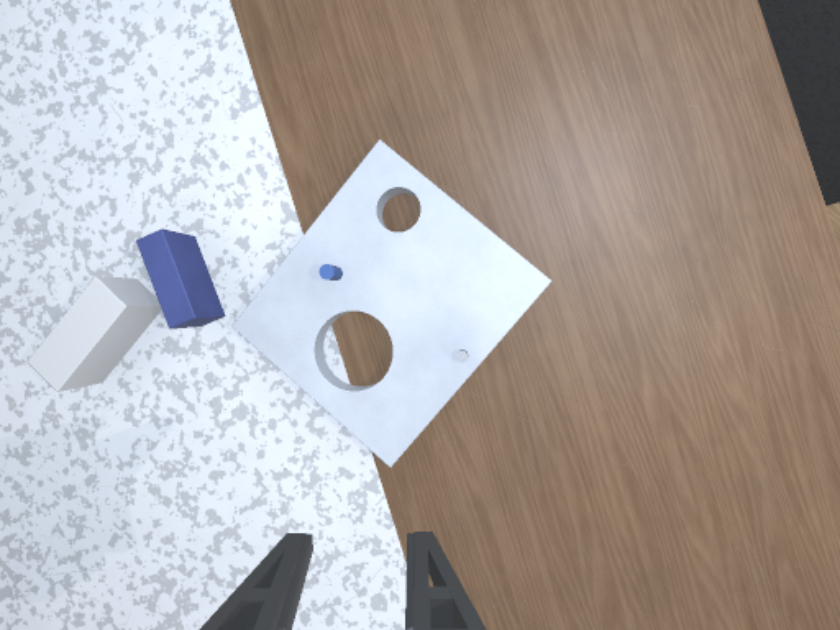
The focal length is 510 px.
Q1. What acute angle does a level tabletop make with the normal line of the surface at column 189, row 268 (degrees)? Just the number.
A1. 0

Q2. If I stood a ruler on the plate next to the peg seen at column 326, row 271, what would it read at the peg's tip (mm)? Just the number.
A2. 18

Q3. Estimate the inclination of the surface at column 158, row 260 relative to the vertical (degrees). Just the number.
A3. 90

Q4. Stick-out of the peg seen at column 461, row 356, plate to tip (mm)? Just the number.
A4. 7

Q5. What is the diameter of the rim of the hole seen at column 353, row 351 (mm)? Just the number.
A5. 52

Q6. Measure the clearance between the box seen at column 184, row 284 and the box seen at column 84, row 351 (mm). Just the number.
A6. 20

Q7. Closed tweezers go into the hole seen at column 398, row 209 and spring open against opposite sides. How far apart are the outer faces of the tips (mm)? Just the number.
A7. 28

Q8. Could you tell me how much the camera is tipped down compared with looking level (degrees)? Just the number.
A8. 82

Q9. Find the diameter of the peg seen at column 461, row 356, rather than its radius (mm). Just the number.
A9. 7

